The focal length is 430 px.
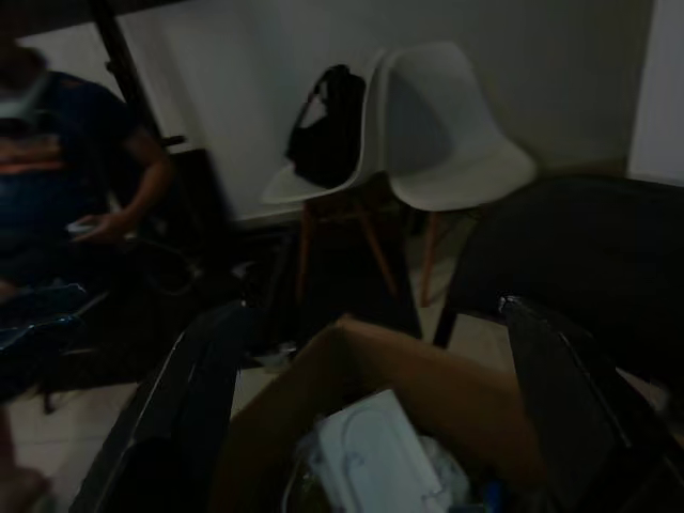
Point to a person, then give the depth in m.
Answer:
(65, 159), 1.114 m

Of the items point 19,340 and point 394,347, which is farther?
point 394,347

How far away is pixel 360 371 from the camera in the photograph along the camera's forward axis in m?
0.541

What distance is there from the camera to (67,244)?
1.069 m

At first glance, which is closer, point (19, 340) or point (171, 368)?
point (171, 368)

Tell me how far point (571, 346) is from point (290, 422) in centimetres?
46.1

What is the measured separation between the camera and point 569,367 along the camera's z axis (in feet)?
0.263

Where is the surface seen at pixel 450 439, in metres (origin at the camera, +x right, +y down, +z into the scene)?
(0.124, 0.214, 0.486)

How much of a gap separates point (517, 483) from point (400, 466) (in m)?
0.121

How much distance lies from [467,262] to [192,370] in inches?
18.24

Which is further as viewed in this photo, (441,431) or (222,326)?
(441,431)

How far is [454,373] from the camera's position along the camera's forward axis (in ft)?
1.435

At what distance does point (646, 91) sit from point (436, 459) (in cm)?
44.3

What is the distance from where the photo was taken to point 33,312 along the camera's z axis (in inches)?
9.13

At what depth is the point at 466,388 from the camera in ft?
1.430

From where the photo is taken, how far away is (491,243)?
48.3cm

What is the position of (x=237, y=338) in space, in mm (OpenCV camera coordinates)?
(-23, 20, 97)

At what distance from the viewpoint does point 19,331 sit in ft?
0.752
